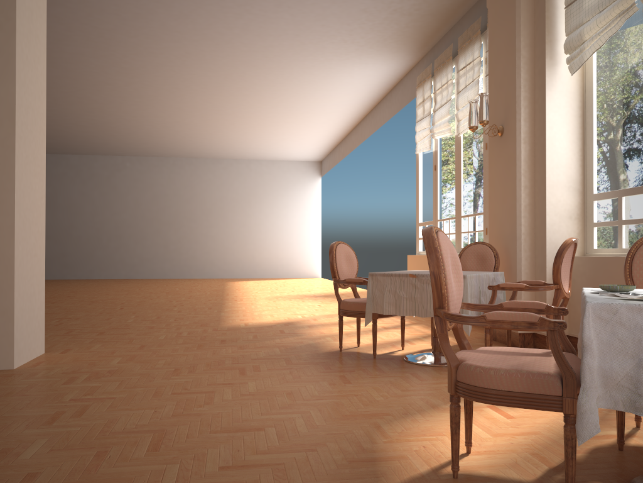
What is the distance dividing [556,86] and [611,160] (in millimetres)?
799

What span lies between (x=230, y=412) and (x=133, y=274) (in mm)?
16293

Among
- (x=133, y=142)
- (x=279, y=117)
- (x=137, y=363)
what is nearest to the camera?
(x=137, y=363)

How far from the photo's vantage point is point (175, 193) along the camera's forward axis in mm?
18387

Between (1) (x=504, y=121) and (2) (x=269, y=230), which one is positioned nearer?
(1) (x=504, y=121)

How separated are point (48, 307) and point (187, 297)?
256cm

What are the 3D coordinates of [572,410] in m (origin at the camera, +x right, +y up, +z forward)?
(0.80, -0.52, 1.77)

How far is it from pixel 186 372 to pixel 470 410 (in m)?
2.20

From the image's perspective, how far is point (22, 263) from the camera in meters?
4.11

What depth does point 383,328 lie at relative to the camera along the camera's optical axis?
20.1ft

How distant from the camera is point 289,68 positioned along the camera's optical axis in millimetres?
9555

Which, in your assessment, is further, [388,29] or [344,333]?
[388,29]

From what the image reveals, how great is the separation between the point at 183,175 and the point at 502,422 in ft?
55.6

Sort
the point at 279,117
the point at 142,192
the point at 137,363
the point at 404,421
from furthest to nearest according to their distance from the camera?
the point at 142,192, the point at 279,117, the point at 137,363, the point at 404,421

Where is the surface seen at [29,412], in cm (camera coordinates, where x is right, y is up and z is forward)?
(-151, -85, 288)

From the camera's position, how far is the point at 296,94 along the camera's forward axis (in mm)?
11136

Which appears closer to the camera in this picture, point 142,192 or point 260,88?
point 260,88

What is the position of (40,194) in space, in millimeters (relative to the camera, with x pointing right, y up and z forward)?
(-2264, 431, 4486)

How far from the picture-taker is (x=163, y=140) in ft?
51.3

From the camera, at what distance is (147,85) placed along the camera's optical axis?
10.5 m

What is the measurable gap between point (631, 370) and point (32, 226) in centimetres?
417

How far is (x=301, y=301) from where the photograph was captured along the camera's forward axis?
378 inches

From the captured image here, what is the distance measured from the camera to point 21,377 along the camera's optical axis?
146 inches
